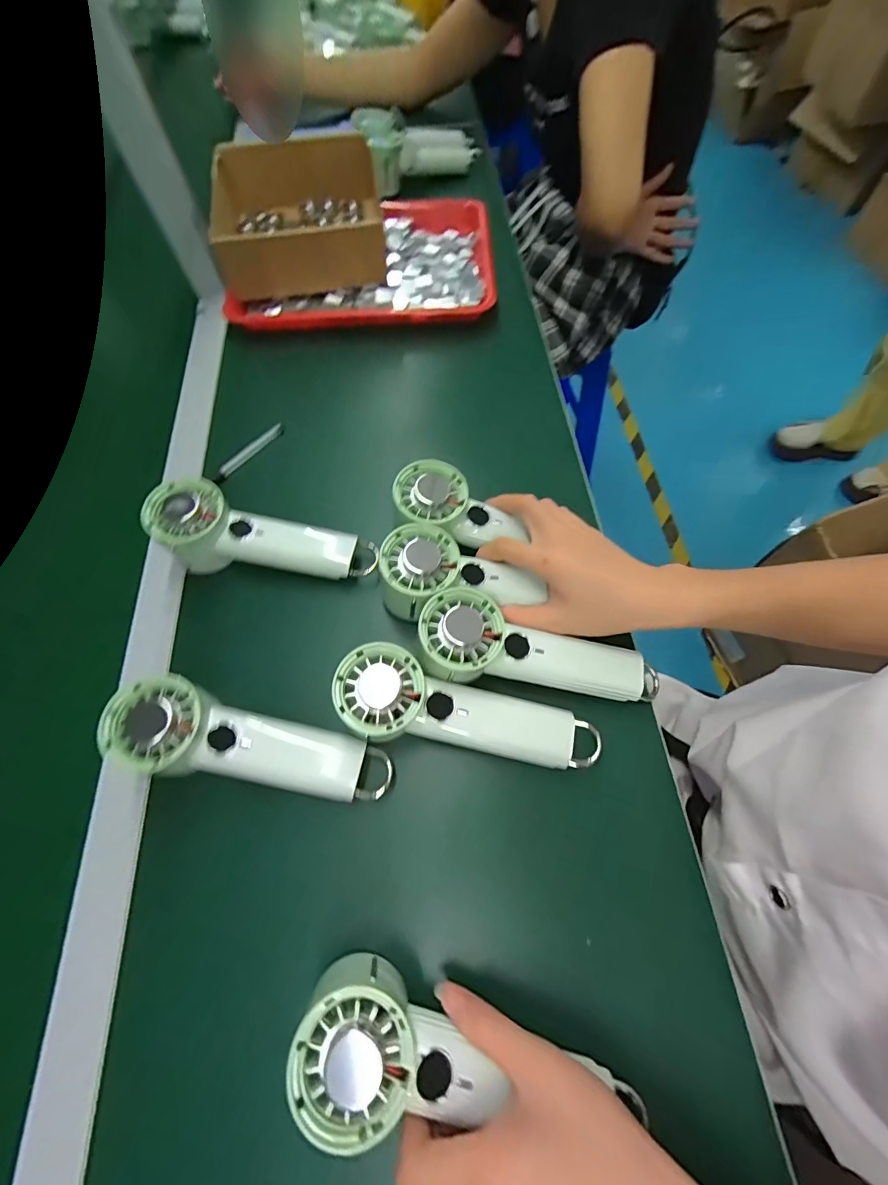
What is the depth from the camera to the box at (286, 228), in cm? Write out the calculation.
Edges: (209, 218), (383, 218)
True size parallel to the image plane ≈ 22.2 cm
Size in the image = 383 - 209 = 174 px
Focal length ≈ 460 px
Distance from the camera = focal length × true size / size in the image = 460 × 22.2 / 174 = 58.7 cm
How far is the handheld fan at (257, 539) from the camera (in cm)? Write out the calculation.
Edges: (149, 493), (368, 575)
True size parallel to the image plane ≈ 21.5 cm
Size in the image = √((368 - 149)² + (575 - 493)²) = 234 px
Distance from the camera = focal length × true size / size in the image = 460 × 21.5 / 234 = 42.3 cm
